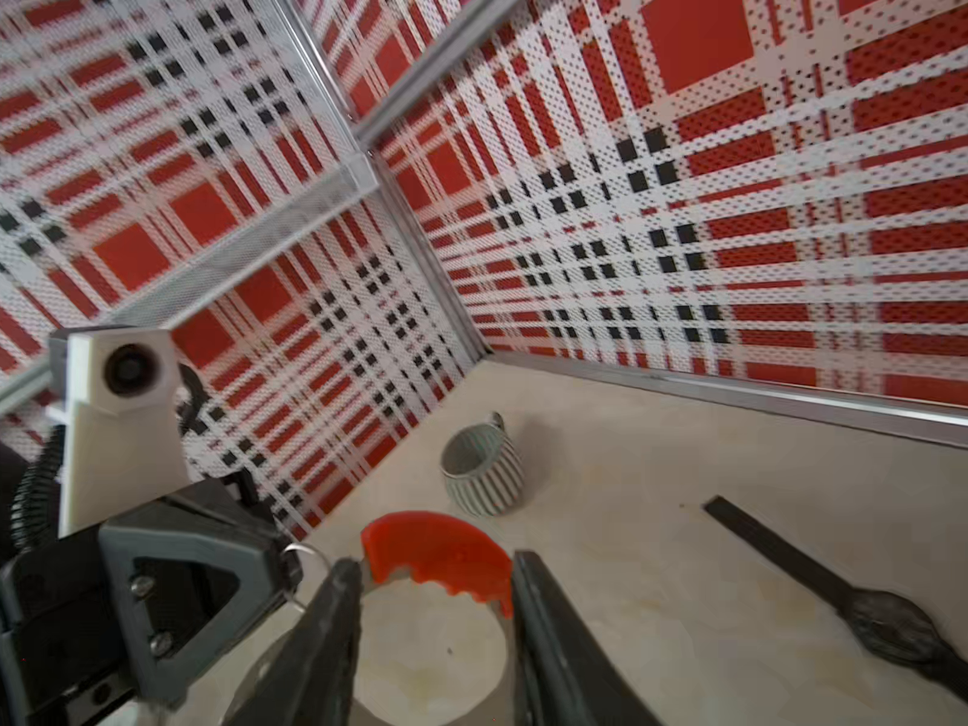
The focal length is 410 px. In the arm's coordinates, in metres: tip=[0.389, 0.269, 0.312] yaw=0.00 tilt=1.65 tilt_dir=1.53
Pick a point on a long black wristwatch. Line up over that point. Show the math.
Long black wristwatch: pixel (889, 624)
Going straight down, the gripper lands: below the image
Gap right in the image ≈ 0.175 m
Gap up in the image ≈ 0.103 m
Image right, in the arm's axes = (cos(yaw), sin(yaw)) = (cos(0.00), sin(0.00)) = (1.000, 0.000)
Image up, in the arm's axes = (-sin(yaw), cos(yaw)) = (0.000, 1.000)
Move = gap right · image right + gap up · image up = 0.175 · (1.000, 0.000) + 0.103 · (0.000, 1.000) = (0.175, 0.103) m
Goal = tip + move = (0.389, 0.269) + (0.175, 0.103) = (0.564, 0.372) m
Distance to move = √(0.175² + 0.103²) = 0.203 m
Lined up before moving (within 0.02 m)? 0.203 ≥ 0.02, so no
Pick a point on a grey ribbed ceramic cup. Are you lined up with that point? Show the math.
Grey ribbed ceramic cup: pixel (482, 470)
Going straight down, the gripper lands: below the image
Gap right in the image ≈ -0.047 m
Gap up in the image ≈ 0.319 m
Image right, in the arm's axes = (cos(yaw), sin(yaw)) = (cos(0.00), sin(0.00)) = (1.000, 0.000)
Image up, in the arm's axes = (-sin(yaw), cos(yaw)) = (0.000, 1.000)
Move = gap right · image right + gap up · image up = -0.047 · (1.000, 0.000) + 0.319 · (0.000, 1.000) = (-0.047, 0.319) m
Goal = tip + move = (0.389, 0.269) + (-0.047, 0.319) = (0.342, 0.588) m
Distance to move = √((-0.047)² + 0.319²) = 0.322 m
Lined up (within 0.02 m)? 0.322 ≥ 0.02, so no
